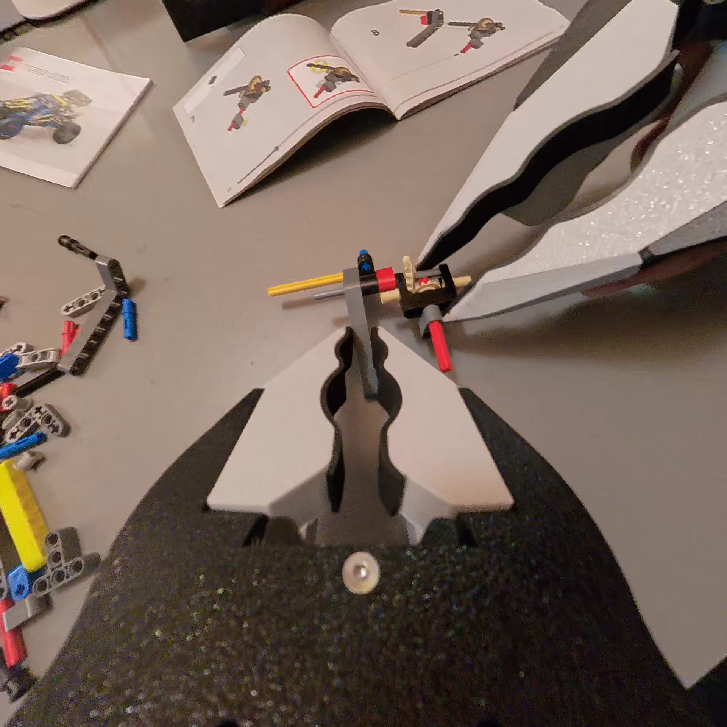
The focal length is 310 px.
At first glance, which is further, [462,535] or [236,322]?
[236,322]

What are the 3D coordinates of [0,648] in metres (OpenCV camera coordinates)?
(-0.155, 0.122, 0.131)

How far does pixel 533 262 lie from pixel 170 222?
0.21 m

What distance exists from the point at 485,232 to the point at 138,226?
8.36 inches

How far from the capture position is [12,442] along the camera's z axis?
15.6 centimetres

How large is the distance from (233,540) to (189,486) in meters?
0.02

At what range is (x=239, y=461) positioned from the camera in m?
0.07

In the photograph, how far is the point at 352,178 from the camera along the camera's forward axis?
0.621 ft

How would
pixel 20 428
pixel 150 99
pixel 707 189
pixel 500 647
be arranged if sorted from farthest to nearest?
1. pixel 150 99
2. pixel 20 428
3. pixel 707 189
4. pixel 500 647

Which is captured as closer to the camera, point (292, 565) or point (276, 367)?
point (292, 565)

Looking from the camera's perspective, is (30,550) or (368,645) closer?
(368,645)

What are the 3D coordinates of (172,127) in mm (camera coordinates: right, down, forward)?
(-135, -166, 215)

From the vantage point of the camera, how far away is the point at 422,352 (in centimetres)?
15.5

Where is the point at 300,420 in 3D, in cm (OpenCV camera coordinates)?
(-1.8, 1.6, 8.5)

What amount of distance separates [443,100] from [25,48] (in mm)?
335

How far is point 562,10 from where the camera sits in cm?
21.3

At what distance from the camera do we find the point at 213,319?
6.71 inches

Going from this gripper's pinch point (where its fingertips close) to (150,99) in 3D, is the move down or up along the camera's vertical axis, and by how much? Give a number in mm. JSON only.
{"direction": "up", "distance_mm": 180}

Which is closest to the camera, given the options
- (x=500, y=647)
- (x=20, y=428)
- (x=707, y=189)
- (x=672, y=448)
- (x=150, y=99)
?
(x=500, y=647)

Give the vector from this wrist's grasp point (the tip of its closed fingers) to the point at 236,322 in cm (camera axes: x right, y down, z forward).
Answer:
(-7.1, -0.8, 1.6)

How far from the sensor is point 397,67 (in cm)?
20.6

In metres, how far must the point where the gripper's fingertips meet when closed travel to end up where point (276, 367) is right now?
0.05

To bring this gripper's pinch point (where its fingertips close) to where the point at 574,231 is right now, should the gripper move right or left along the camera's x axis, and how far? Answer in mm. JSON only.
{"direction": "right", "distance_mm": 67}

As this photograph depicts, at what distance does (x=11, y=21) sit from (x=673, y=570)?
595 millimetres

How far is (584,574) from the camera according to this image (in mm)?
54

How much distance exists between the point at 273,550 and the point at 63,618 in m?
0.16

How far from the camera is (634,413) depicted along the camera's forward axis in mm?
138
